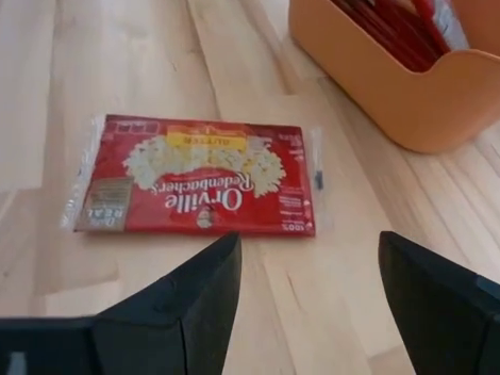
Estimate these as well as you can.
Robot, how far forward along the tool axis is the orange basket at 431,108 from your fingertips? A rough figure will do.
19cm.
Shift needed to aim at the orange basket at 431,108, excluding any forward motion? A rough figure will do.
11cm to the right and 2cm up.
